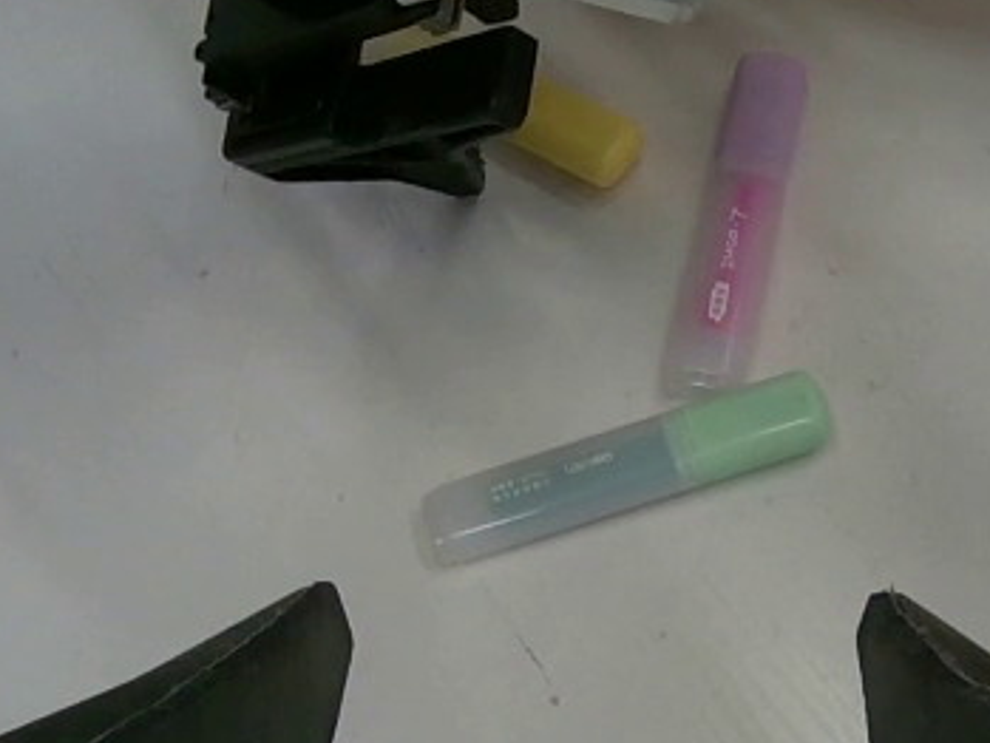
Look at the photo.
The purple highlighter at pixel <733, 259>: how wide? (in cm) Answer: About 2.4 cm.
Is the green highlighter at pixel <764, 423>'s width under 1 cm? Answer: No.
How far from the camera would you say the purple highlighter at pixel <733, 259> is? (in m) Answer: About 0.334 m.
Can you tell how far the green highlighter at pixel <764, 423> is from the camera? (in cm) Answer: About 31.4 cm.
